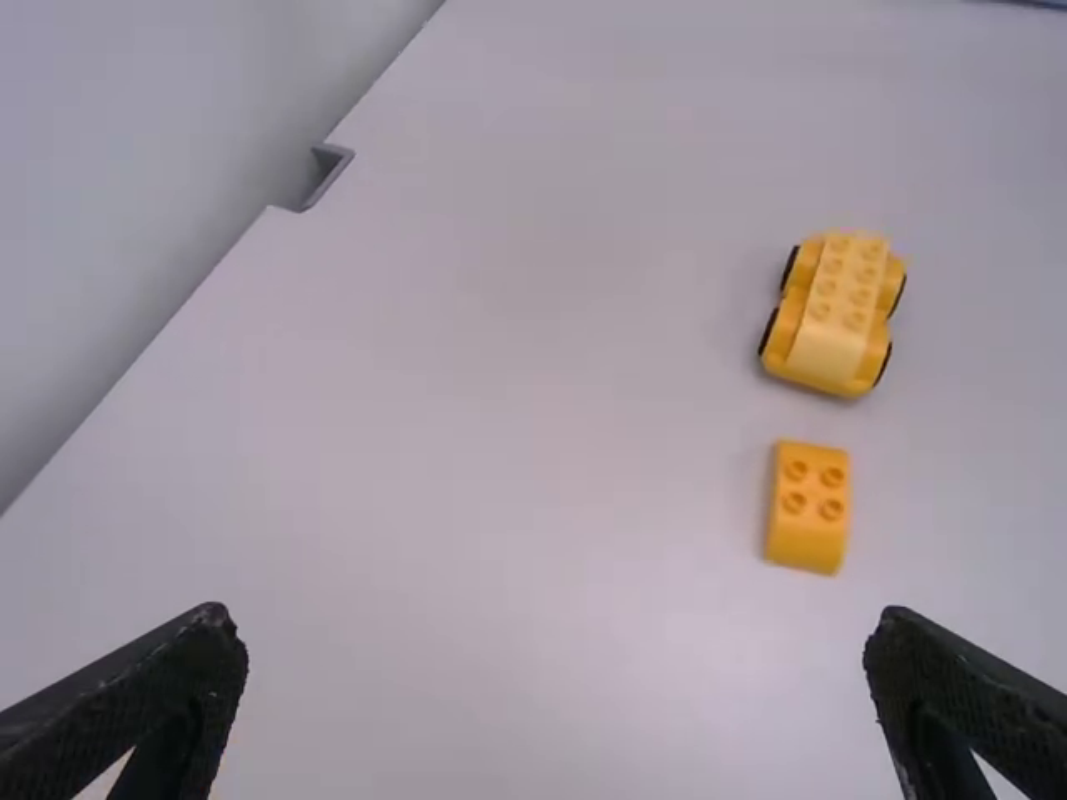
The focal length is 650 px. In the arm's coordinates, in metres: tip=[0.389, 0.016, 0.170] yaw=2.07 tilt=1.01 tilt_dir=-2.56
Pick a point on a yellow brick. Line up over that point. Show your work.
Yellow brick: at (809, 500)
Spot straight below the gripper: (616, 746)
Error right in the image ≈ 0.092 m
Error up in the image ≈ 0.097 m
Image right, in the arm's axes = (cos(yaw), sin(yaw)) = (cos(2.07), sin(2.07)) = (-0.479, 0.878)
Image up, in the arm's axes = (-sin(yaw), cos(yaw)) = (-0.878, -0.479)
Move = error right × image right + error up × image up = 0.092 × (-0.479, 0.878) + 0.097 × (-0.878, -0.479) = (-0.129, 0.034) m
New position = tip + move = (0.389, 0.016) + (-0.129, 0.034) = (0.260, 0.050) m
Length of the move = √((-0.129)² + 0.034²) = 0.133 m
Lined up before moving (within 0.02 m)? 0.133 ≥ 0.02, so no
